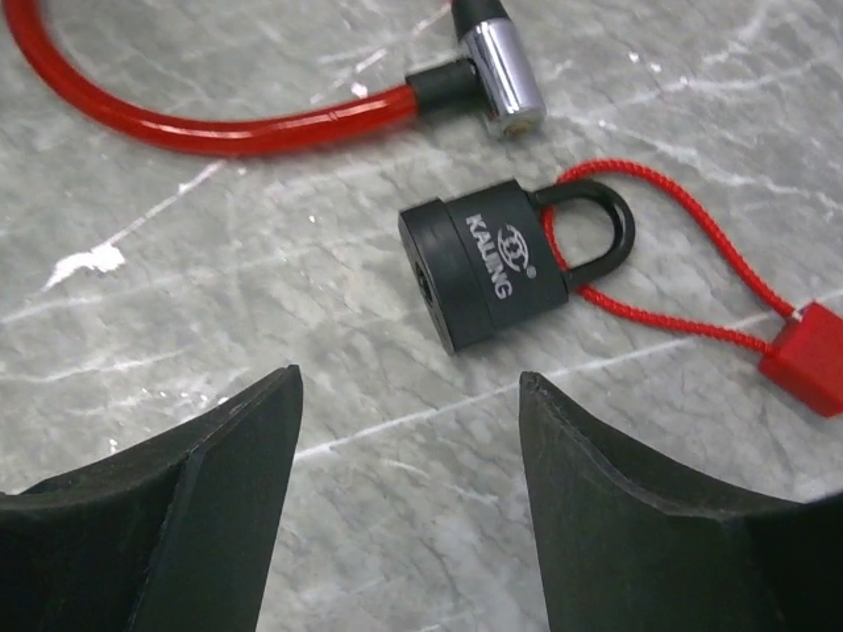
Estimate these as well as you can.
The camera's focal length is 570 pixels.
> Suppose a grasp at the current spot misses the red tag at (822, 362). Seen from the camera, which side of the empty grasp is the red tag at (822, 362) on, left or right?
right
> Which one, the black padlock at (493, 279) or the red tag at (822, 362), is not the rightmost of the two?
the black padlock
